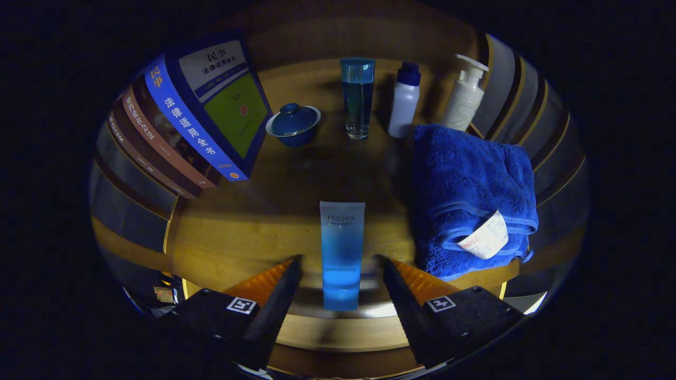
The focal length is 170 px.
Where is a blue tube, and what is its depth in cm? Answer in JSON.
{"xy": [336, 283], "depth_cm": 13.5}
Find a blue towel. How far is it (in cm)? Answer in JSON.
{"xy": [472, 172], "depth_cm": 11.5}
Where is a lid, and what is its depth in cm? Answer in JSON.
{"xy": [353, 73], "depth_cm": 13.1}
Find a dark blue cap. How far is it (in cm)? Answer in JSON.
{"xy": [412, 75], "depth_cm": 13.5}
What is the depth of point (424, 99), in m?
0.236
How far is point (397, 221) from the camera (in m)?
0.177
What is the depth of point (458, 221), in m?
0.100
